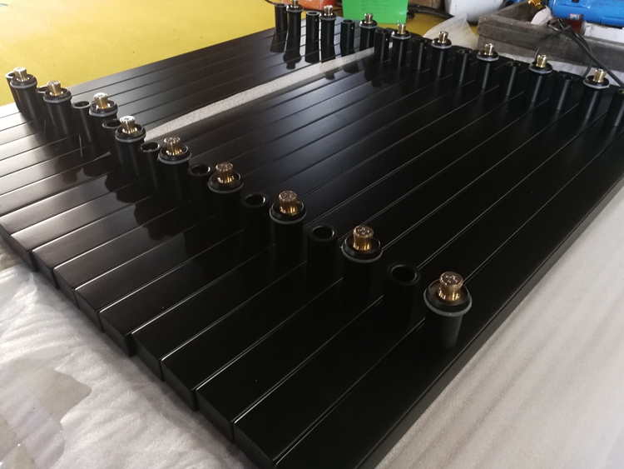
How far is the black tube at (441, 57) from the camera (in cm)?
83.3
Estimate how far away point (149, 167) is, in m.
0.54
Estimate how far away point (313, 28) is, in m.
0.94
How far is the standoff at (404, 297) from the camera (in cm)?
39.8
